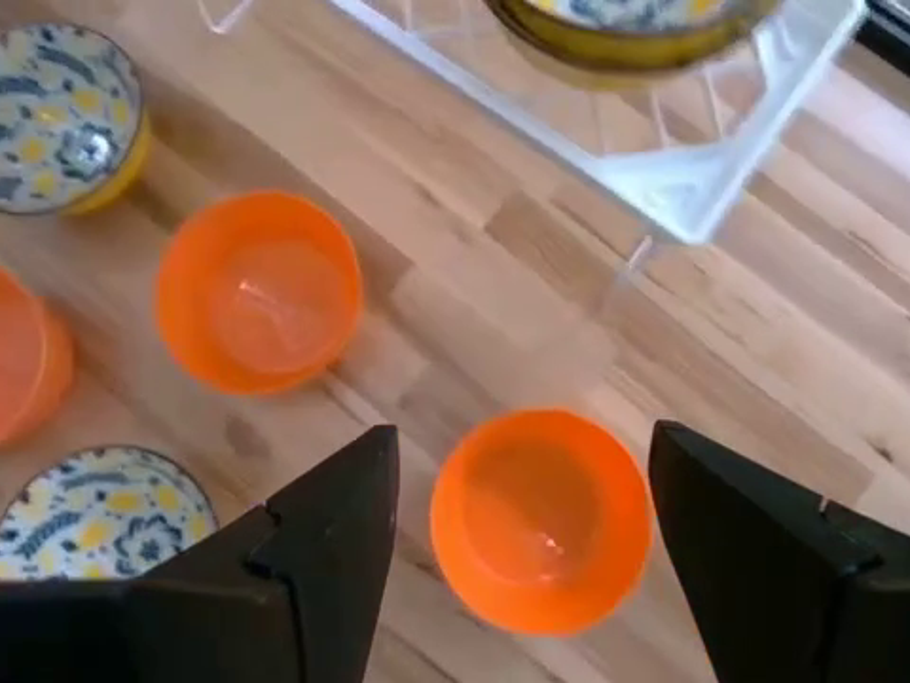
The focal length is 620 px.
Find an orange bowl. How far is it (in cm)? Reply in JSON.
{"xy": [541, 522], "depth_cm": 37.2}
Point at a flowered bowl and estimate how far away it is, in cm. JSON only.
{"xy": [110, 513], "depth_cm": 36.1}
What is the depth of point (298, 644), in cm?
6.1
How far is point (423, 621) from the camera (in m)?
0.367
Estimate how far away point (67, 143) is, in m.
0.405
